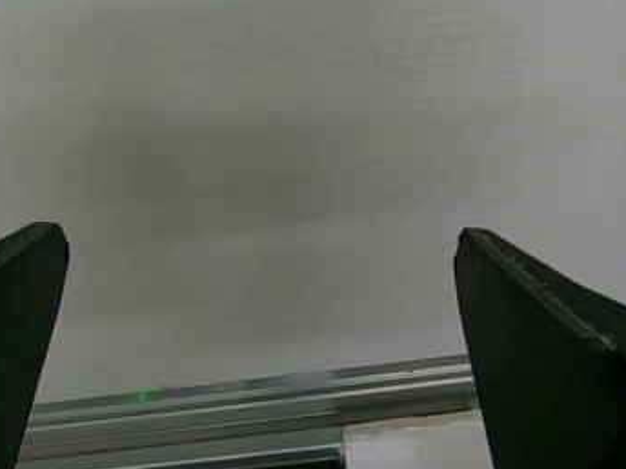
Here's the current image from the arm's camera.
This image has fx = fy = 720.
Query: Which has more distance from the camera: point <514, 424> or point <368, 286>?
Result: point <368, 286>
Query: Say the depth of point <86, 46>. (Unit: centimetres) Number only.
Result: 21.2
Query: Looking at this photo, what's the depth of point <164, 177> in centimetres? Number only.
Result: 23.9
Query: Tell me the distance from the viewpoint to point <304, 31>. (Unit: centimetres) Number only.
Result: 21.5
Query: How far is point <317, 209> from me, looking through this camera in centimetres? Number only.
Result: 25.1
